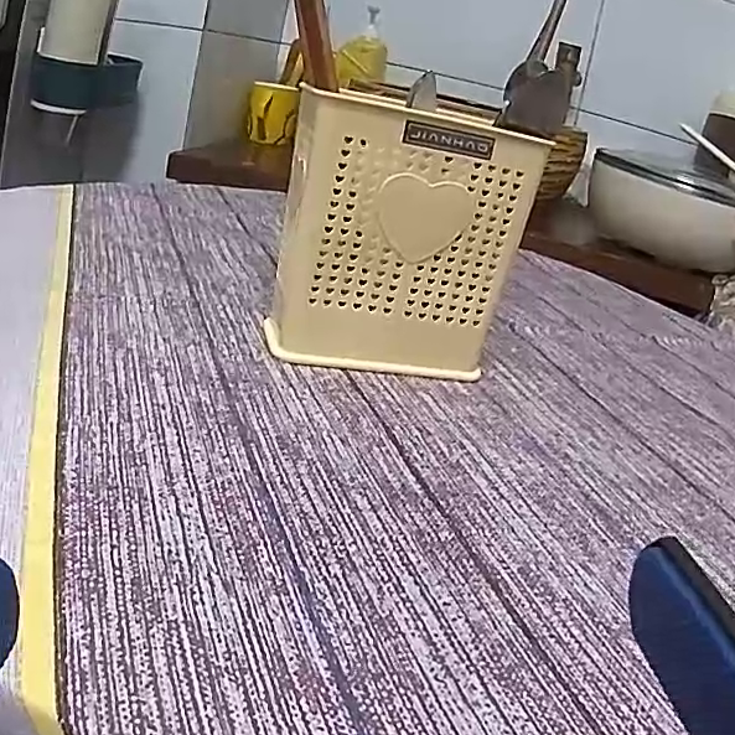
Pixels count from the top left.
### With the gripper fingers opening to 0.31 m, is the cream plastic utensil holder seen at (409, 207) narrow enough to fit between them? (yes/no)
Yes.

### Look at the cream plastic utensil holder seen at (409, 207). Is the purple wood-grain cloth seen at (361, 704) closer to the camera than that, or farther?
Closer.

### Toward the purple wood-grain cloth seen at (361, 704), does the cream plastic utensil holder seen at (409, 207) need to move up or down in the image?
Down.

